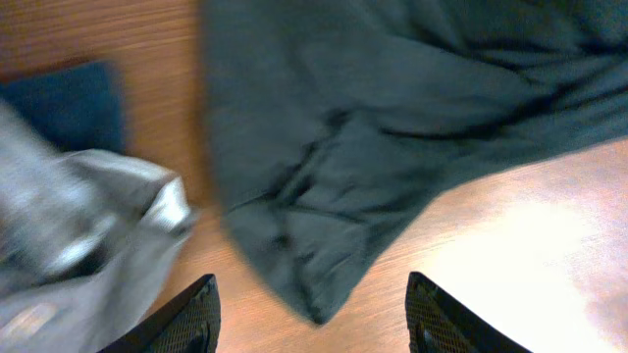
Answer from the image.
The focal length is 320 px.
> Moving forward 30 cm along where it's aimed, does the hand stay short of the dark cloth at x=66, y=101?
no
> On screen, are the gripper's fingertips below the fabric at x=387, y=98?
yes
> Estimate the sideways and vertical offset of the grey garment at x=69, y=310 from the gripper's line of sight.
13.4 cm left, 6.9 cm down
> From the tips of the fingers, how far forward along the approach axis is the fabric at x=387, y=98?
21.4 cm
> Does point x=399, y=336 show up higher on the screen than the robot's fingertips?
no
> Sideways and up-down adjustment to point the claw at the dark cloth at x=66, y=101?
18.5 cm left, 2.0 cm up
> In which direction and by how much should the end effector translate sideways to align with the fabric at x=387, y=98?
6.4 cm right
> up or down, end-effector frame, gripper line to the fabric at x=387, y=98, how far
1.1 cm up
